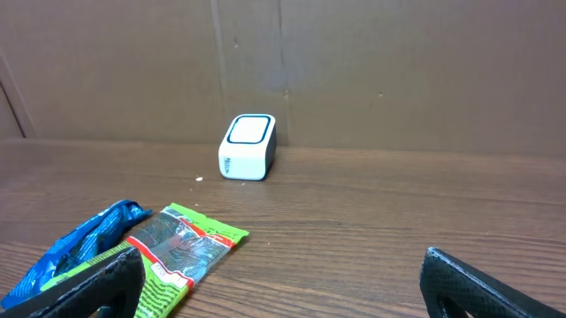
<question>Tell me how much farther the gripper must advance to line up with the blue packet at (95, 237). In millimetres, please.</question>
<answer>207</answer>
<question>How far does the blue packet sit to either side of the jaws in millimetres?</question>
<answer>231 left</answer>
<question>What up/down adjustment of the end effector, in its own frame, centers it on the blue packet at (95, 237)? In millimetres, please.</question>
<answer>165 down</answer>
